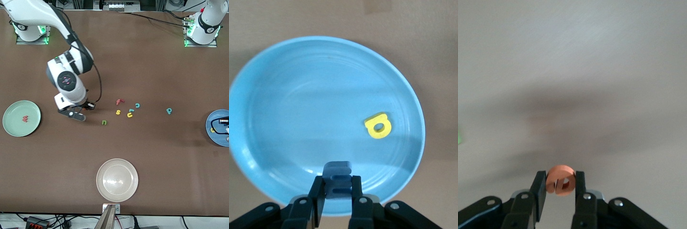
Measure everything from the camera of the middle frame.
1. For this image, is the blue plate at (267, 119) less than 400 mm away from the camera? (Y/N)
Y
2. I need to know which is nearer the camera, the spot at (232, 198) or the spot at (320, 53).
The spot at (320, 53) is nearer.
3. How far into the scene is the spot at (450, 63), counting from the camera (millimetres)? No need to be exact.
It's about 169 mm away.
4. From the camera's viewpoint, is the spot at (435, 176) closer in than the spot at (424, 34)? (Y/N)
N
